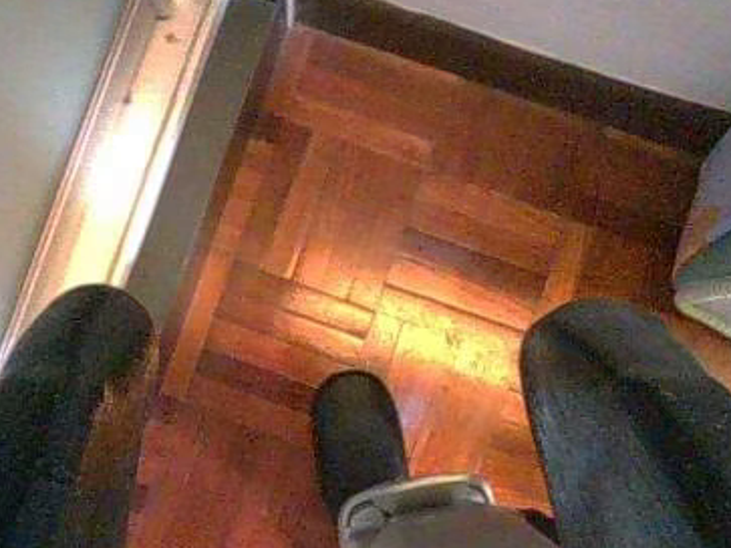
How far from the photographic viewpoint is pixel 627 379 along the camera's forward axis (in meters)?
0.082

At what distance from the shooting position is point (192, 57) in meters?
0.598

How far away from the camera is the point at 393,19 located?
0.654 m

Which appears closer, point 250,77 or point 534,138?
point 250,77

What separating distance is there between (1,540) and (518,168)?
26.15 inches

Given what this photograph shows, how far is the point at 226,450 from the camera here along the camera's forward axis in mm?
652

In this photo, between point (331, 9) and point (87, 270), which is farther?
point (331, 9)

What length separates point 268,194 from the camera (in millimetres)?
679

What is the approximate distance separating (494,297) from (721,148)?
200 millimetres

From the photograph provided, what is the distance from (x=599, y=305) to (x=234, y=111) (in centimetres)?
53.9

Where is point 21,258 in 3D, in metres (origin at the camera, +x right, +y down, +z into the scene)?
(-0.225, -0.010, 0.514)

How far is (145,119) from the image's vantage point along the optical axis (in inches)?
23.26

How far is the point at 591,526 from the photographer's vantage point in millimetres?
87

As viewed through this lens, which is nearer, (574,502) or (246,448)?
(574,502)

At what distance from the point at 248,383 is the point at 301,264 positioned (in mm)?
107

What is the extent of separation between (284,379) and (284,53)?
27.4cm

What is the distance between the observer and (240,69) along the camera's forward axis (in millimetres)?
612

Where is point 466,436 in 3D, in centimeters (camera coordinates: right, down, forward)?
(8.0, 13.2, 66.9)

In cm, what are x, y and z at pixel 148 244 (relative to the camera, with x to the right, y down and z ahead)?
(-16.2, -2.1, 59.6)

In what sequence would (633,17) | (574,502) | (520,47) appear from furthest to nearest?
(520,47) → (633,17) → (574,502)

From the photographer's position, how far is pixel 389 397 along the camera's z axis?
0.667 m

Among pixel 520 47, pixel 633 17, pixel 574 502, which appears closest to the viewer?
pixel 574 502

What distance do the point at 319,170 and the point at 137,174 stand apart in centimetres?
15.8
